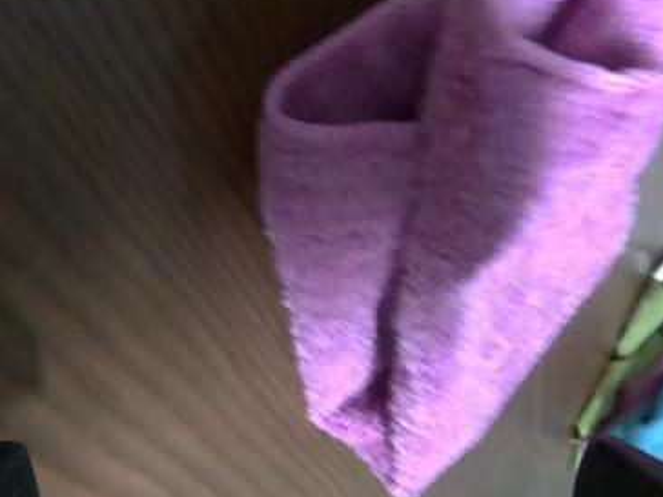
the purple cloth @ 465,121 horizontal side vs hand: right
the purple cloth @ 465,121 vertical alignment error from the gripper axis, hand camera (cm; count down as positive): -4.7
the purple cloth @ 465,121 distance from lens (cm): 10.7
